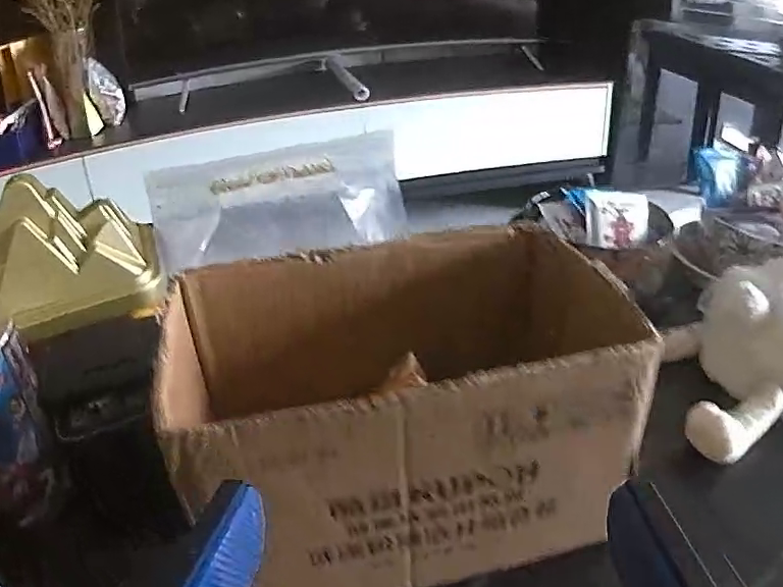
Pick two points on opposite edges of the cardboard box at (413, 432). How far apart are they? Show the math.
Physical size: about 20.4 cm
Edge pixels: (381, 243), (440, 585)
Size in the image = sqrt((440 - 381)^2 + (585 - 243)^2) = 347 px
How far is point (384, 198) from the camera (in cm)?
51.0
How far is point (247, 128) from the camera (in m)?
1.267
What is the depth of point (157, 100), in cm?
143.3
